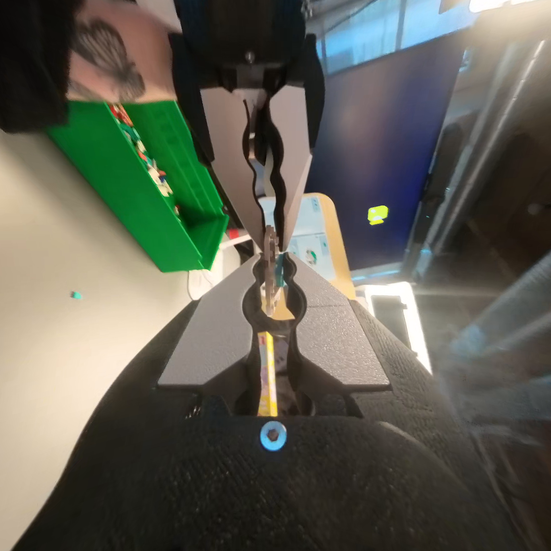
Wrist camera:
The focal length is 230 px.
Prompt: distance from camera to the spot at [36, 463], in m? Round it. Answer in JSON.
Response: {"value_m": 0.23}

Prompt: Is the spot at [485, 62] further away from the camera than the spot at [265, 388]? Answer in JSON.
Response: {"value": true}

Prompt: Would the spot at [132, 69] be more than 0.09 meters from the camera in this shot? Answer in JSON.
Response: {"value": true}

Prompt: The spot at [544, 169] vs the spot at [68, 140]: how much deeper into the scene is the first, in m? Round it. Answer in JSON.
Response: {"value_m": 1.80}

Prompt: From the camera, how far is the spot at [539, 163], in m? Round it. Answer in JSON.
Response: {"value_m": 2.14}

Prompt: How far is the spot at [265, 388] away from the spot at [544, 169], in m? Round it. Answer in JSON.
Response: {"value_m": 3.17}

